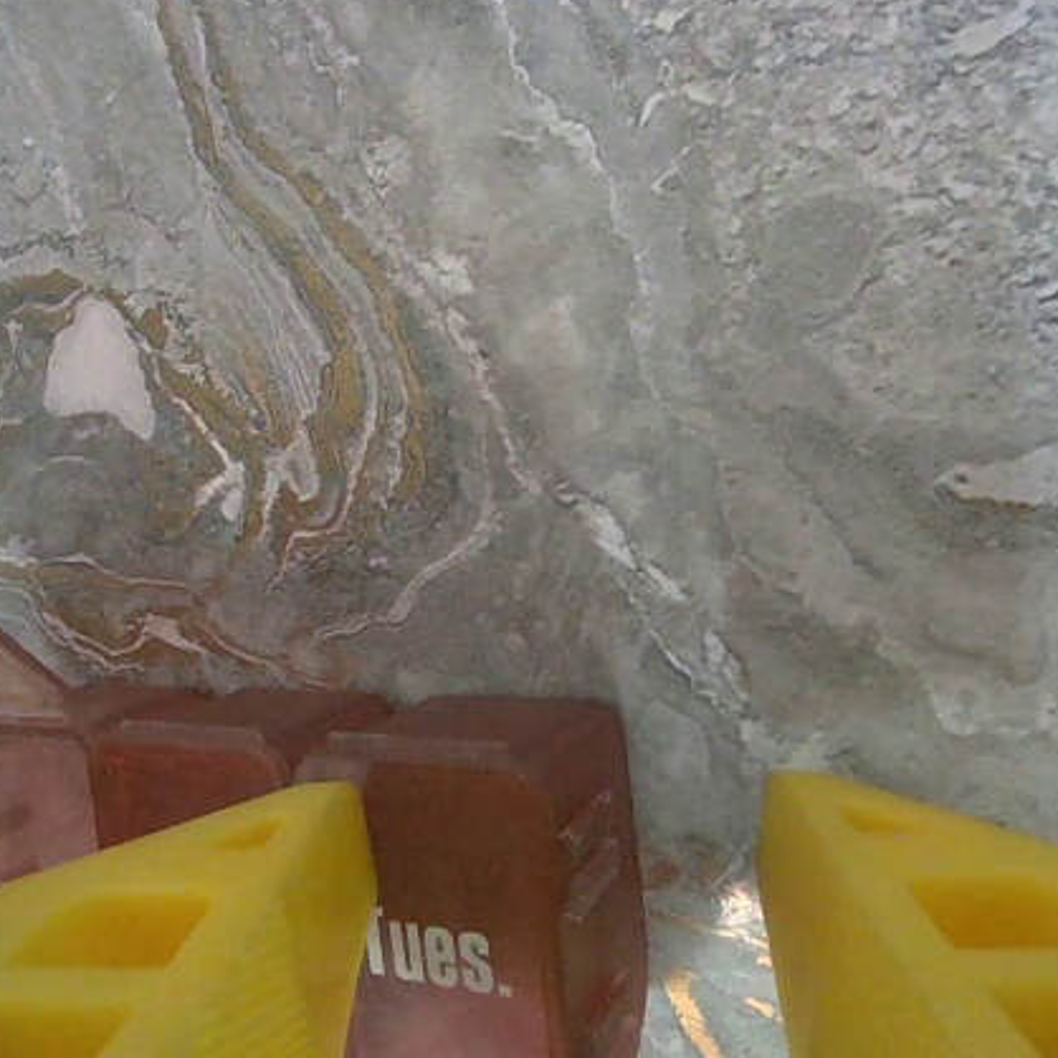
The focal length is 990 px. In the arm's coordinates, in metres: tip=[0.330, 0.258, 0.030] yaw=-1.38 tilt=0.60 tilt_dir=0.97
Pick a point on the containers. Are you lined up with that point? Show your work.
Containers: at (499, 831)
Going straight down, the gripper lands at: (563, 825)
Error right in the image: about -0.003 m
Error up in the image: about 0.002 m
Image right, in the arm's axes = (cos(yaw), sin(yaw)) = (cos(-1.38), sin(-1.38)) = (0.190, -0.982)
Image up, in the arm's axes = (-sin(yaw), cos(yaw)) = (0.982, 0.190)
Move = error right * image right + error up * image up = -0.003 * (0.190, -0.982) + 0.002 * (0.982, 0.190) = (0.001, 0.003) m
New position = tip + move = (0.330, 0.258) + (0.001, 0.003) = (0.331, 0.261) m
Distance to move = sqrt(0.001^2 + 0.003^2) = 0.003 m
Lined up (within 0.02 m)? 0.003 < 0.02, so yes
